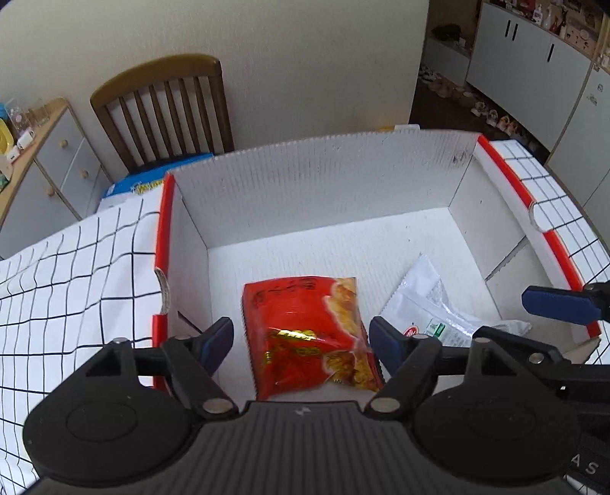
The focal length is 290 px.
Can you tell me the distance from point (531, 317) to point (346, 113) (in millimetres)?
1051

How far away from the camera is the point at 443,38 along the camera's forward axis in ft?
5.95

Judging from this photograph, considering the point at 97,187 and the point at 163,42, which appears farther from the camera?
the point at 97,187

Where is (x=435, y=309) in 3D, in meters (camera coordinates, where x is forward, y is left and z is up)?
(0.200, -0.103, -0.043)

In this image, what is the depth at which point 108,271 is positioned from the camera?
262 millimetres

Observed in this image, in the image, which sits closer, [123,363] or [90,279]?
[123,363]

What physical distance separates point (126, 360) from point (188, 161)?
0.92 m

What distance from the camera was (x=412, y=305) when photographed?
0.22 metres

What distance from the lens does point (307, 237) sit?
284 millimetres

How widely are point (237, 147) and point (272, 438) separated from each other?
3.571 ft

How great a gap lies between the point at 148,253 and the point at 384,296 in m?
0.24

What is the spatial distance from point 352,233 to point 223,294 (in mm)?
140

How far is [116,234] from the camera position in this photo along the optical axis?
0.29m

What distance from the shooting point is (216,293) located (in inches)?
10.06

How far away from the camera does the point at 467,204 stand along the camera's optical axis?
26.2cm

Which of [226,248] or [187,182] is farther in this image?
[226,248]

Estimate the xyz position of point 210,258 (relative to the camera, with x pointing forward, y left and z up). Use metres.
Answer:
(0.275, 0.091, -0.004)

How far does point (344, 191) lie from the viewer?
9.90 inches

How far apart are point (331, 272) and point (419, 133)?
14.8 centimetres

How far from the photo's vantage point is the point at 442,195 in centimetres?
28.0

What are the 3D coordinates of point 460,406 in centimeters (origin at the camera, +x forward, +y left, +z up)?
(5.3, -3.8, -3.6)

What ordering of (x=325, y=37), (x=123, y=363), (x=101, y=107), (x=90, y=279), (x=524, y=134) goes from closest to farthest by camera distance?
(x=123, y=363), (x=90, y=279), (x=101, y=107), (x=325, y=37), (x=524, y=134)

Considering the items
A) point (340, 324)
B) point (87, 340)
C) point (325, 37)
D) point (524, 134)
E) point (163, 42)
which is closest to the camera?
point (340, 324)
